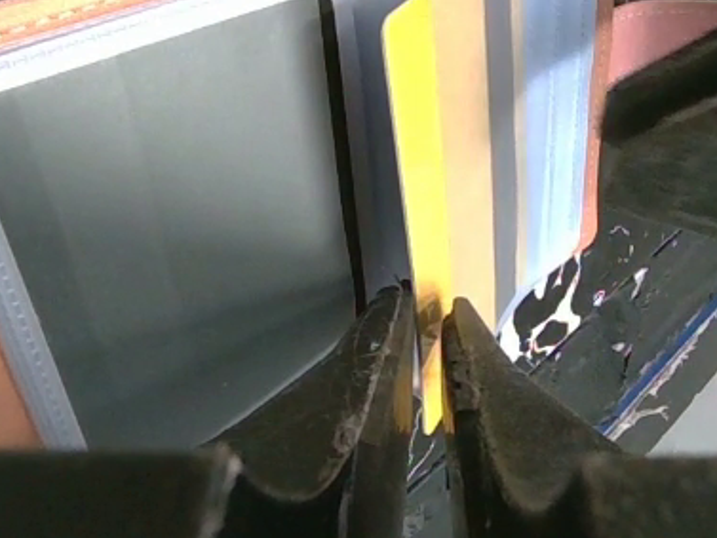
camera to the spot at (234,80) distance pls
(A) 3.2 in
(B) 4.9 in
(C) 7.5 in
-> B
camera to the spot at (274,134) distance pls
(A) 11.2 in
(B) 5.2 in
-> B
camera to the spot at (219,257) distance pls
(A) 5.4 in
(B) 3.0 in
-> A
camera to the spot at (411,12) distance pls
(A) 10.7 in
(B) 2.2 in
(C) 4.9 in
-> C
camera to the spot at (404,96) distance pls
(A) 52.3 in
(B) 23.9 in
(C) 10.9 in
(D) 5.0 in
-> D
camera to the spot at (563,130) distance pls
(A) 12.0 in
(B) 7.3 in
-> B
